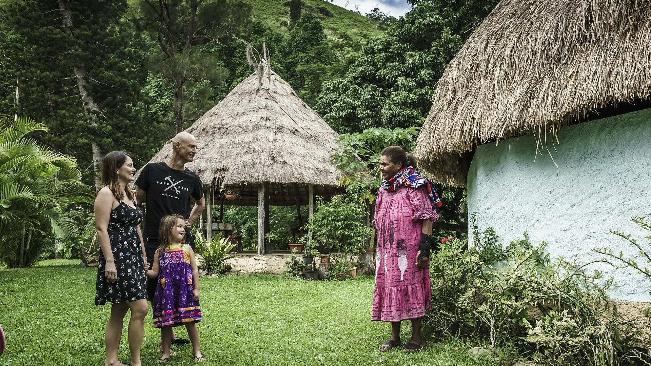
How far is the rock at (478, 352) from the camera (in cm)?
341.8
